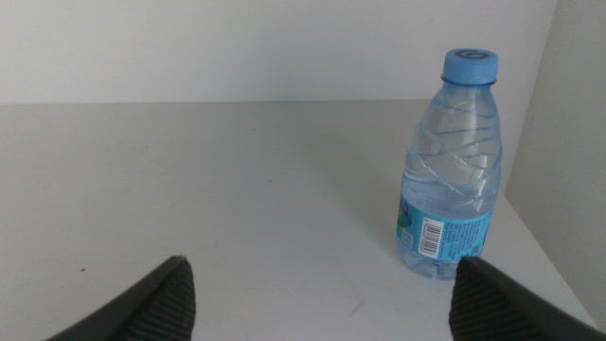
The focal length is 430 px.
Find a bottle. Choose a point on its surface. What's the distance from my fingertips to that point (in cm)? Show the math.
Where the fingertips would meet: at (322, 288), depth ≈ 11.9 cm
Bottle: at (451, 178), depth ≈ 27.3 cm
Forward = object depth - fingertip depth = 27.3 - 11.9 = 15.4 cm
Right of the fingertips ≈ 9.1 cm
Down from the fingertips ≈ -2.9 cm
Distance = √(forward² + right² + down²) = √(15.4² + 9.1² + (-2.9)²) = 18.1 cm
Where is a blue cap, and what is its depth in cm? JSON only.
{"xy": [470, 62], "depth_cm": 24.5}
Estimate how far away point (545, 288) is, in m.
0.317
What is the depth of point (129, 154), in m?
0.507
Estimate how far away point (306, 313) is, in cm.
29.9
